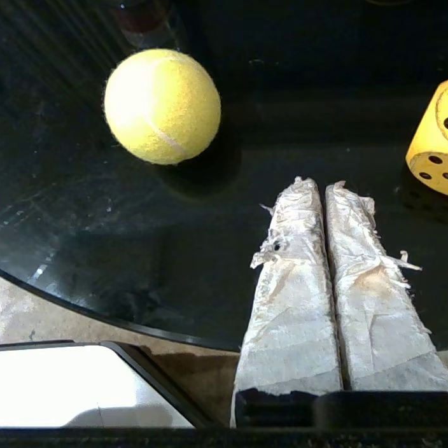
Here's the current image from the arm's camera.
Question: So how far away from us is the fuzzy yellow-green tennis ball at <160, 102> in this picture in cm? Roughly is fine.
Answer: 21

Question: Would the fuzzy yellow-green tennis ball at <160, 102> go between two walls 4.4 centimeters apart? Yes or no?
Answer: No

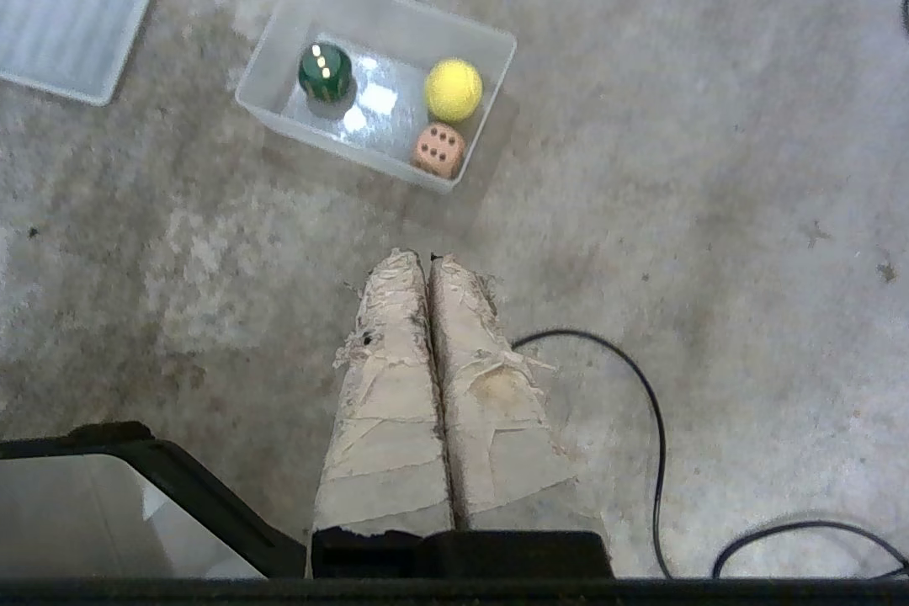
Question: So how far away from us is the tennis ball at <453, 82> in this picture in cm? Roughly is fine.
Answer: 59

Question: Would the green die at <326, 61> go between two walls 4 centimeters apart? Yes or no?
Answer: No

